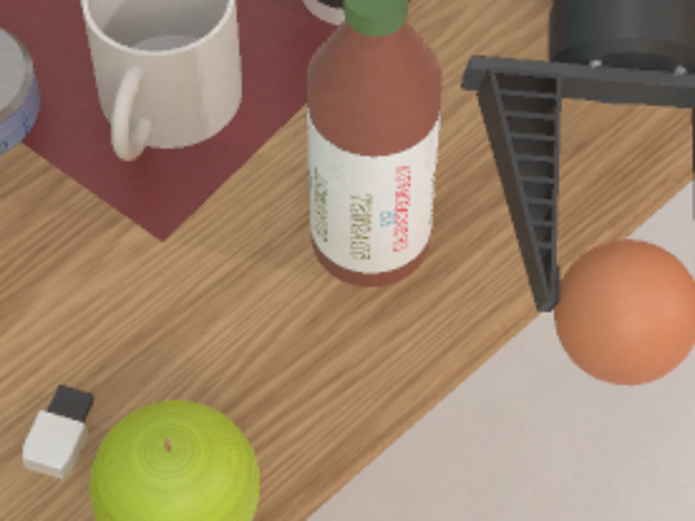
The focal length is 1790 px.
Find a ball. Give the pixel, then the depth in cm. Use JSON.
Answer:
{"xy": [628, 313], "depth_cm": 66.4}

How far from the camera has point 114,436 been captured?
856 mm

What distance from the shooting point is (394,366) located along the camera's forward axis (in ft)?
3.123

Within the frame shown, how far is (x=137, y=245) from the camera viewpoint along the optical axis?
99.2 centimetres

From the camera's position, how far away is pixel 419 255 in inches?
38.36

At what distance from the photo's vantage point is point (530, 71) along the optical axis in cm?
69.9

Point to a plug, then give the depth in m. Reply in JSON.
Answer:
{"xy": [59, 434], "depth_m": 0.914}
